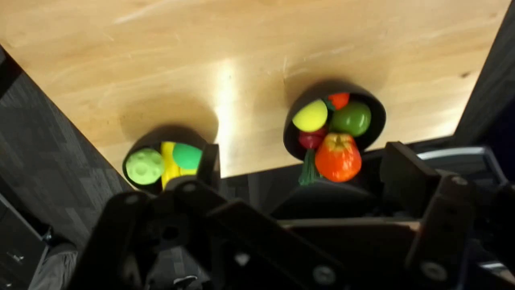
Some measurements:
Is the width of the green fruit at pixel (353, 116) too great for fingers that open to 4 centimetres?
Answer:
Yes
In terms of width, is the yellow-green fruit at pixel (310, 119) smaller than 4.2 centimetres?
Answer:
No
Move the green fruit at pixel (353, 116), not the camera: which way, horizontally, gets it centred in the image?
Answer:
left
